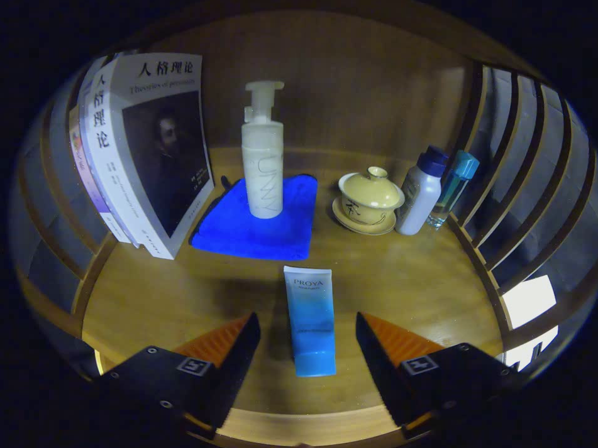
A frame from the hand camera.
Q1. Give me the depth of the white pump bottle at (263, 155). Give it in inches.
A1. 7.2 inches

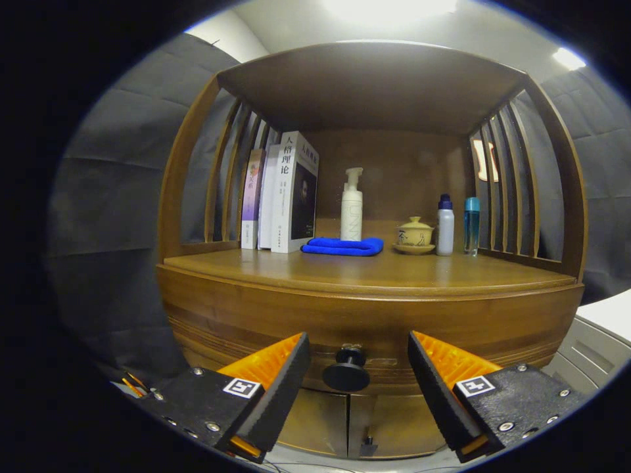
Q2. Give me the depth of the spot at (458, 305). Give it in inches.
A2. 5.5 inches

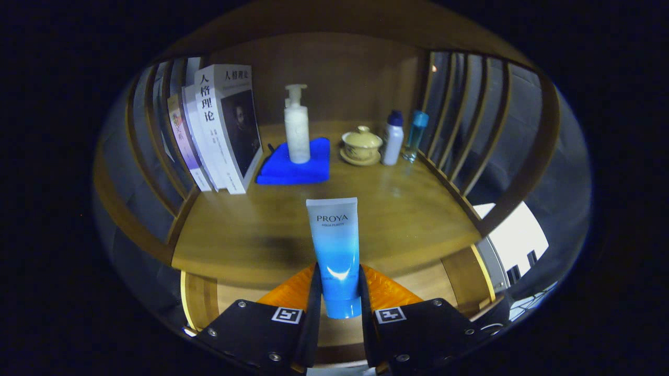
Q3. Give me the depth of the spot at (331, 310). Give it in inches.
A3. 4.3 inches

